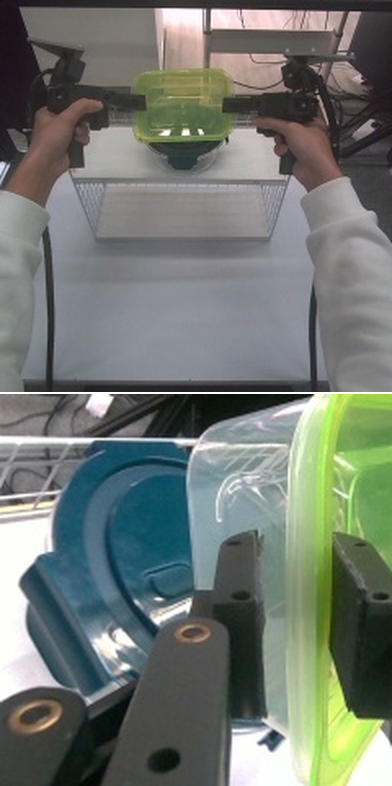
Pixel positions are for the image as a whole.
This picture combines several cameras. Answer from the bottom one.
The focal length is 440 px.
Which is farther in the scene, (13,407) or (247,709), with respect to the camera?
(13,407)

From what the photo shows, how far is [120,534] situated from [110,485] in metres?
0.027

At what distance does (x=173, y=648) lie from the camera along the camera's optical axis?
0.072 metres

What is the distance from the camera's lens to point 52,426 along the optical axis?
1.642 meters

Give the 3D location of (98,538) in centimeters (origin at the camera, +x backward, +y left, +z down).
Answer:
(-17.9, 3.7, -2.0)

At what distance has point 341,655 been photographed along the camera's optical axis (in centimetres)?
9.2

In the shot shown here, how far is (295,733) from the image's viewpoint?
0.380 ft

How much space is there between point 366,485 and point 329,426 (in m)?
0.097

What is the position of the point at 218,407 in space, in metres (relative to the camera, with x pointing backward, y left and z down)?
(-1.596, -0.088, -0.678)

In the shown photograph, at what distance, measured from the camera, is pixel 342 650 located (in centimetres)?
9.1

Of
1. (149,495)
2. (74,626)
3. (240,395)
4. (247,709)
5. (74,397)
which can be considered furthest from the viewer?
(74,397)

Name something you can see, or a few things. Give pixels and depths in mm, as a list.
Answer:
- blue tub (110,570): 175 mm
- container (361,521): 181 mm

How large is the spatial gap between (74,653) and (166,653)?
9.8 cm

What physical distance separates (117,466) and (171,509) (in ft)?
0.098

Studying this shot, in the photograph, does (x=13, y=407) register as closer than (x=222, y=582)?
No

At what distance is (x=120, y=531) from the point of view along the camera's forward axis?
0.184m

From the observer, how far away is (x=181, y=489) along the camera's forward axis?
0.219m

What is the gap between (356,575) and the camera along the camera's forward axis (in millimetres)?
86
